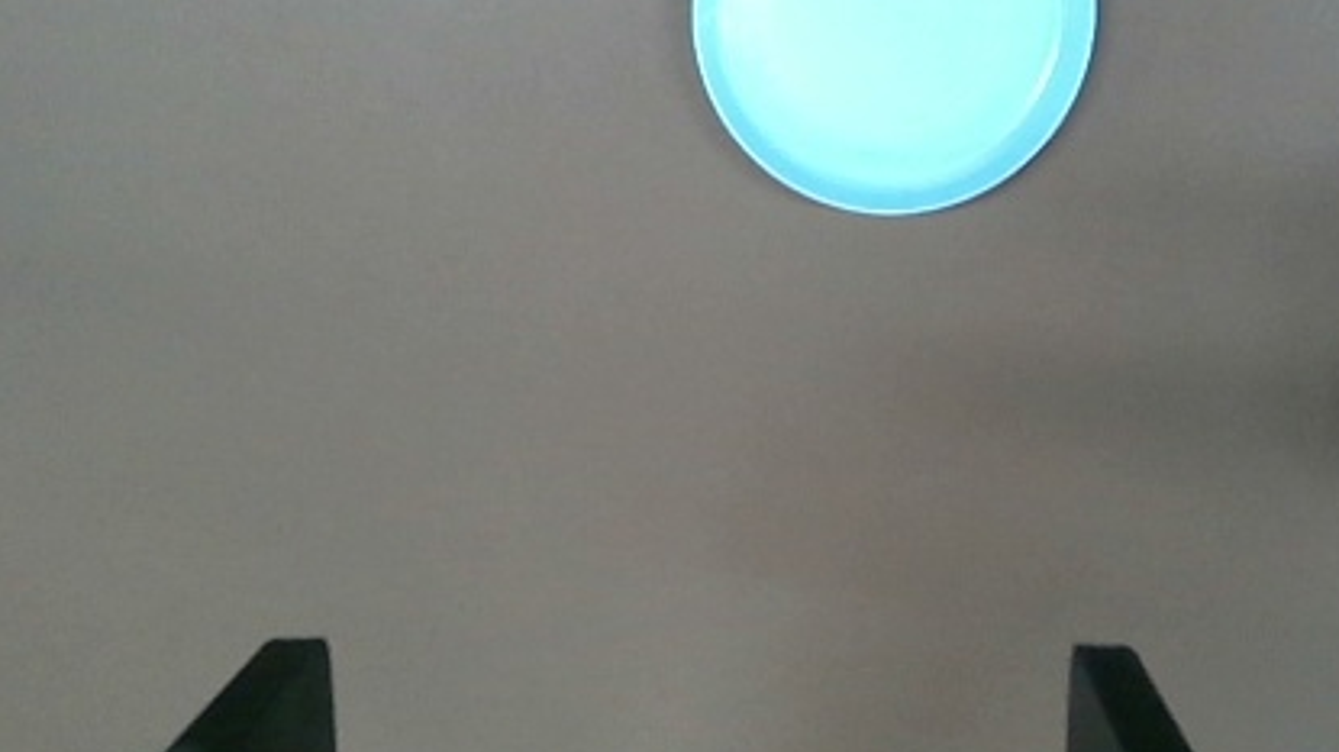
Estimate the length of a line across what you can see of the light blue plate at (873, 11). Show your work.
Physical size ≈ 18.5 cm
Edges: (695, 11), (1095, 11)
Size in the image = 1095 - 695 = 400 px
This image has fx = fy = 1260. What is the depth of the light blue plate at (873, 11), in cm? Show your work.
Depth = focal length × physical size / size in the image = 1260 × 18.5 / 400 = 58.3 cm
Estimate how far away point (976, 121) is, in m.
0.595
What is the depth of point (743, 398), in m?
0.633
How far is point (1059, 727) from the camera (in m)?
0.650
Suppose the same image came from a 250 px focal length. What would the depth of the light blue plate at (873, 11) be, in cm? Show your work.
Depth = focal length × physical size / size in the image = 250 × 18.5 / 400 = 11.6 cm
